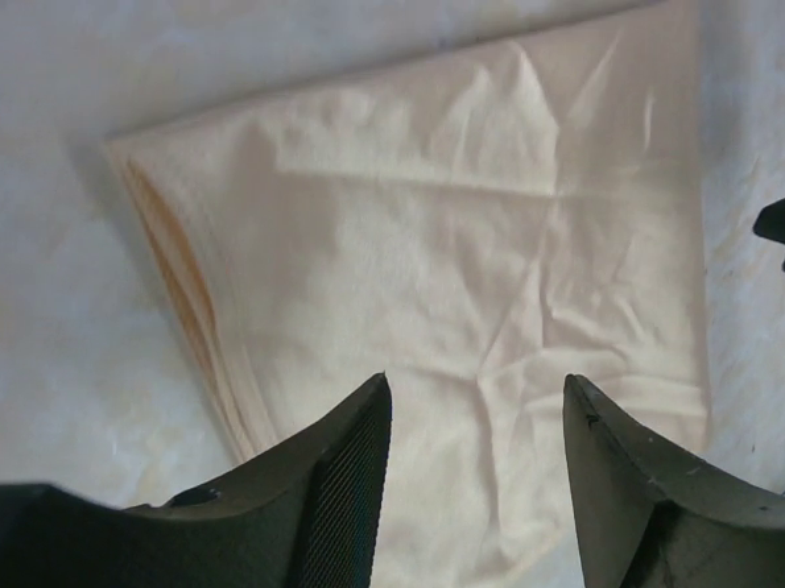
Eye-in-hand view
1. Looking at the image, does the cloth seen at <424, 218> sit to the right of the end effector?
No
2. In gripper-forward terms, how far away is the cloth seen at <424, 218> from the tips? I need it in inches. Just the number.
3.2
